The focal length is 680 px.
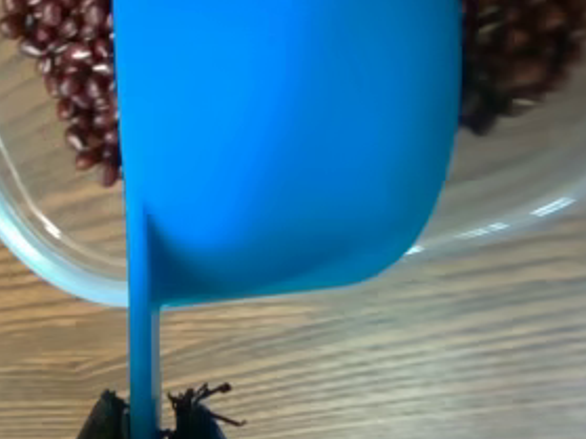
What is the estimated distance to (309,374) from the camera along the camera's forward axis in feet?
0.843

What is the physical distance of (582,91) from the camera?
14.5cm

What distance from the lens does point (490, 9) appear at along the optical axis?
0.495 feet

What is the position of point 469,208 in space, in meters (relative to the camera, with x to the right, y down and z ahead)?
(0.037, -0.003, 0.155)

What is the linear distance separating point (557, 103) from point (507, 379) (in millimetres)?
117

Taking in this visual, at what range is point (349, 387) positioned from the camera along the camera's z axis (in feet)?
0.837

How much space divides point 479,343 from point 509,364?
1.1 centimetres

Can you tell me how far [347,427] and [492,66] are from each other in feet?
0.515

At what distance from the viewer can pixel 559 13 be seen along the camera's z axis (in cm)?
14.5

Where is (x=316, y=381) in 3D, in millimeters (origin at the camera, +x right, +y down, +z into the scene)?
(7, 59, 258)

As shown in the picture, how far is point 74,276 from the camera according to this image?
0.558 ft

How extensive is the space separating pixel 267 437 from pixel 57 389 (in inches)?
3.78

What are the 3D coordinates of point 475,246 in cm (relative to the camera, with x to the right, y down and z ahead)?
(5.4, 0.8, 22.2)

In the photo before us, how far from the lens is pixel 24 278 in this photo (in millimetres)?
272

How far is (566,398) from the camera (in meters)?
0.237

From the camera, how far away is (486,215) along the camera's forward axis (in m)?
0.149

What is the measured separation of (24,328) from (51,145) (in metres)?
0.091
